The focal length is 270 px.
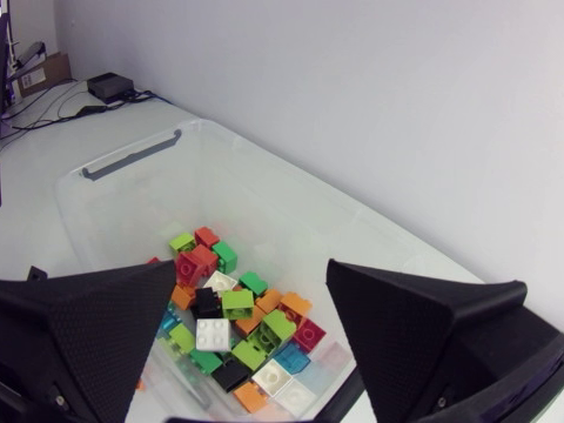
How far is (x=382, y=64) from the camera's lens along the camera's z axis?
1.156ft

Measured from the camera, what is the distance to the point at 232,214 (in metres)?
0.312

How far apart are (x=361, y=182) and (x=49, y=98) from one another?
1.262m

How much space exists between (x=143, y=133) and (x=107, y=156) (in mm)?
425

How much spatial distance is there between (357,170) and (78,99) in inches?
39.95

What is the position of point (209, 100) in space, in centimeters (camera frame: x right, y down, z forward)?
(-18.5, -29.0, 63.7)

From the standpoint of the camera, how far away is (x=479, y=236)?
383mm

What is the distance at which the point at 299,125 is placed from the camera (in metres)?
0.516

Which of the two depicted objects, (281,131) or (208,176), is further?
(281,131)

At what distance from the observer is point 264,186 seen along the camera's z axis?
26.1 centimetres

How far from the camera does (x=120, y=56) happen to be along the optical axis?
0.807 m

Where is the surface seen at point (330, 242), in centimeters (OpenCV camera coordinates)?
(4.3, 2.7, 23.1)

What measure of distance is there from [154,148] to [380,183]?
38.5 centimetres

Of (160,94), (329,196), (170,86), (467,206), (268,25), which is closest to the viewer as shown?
(329,196)

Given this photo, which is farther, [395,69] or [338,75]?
[338,75]

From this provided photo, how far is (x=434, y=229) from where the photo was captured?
1.450ft

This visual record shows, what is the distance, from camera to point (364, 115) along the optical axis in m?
0.422
